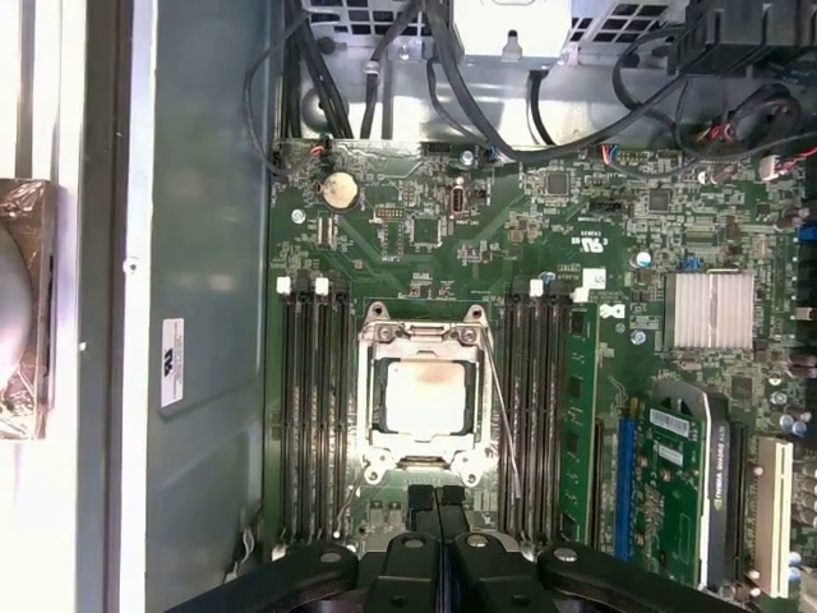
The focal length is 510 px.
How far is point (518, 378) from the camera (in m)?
0.285
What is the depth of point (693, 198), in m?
0.287
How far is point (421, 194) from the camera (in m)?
0.287
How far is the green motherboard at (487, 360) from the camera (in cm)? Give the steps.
Actual size ≈ 30.7 cm
Edges: (267, 347), (803, 380)
Apparent size = sqrt((803 - 267)^2 + (380 - 347)^2) = 537 px
Distance from the camera = focal length * actual size / apparent size = 510 * 30.7 / 537 = 29.2 cm
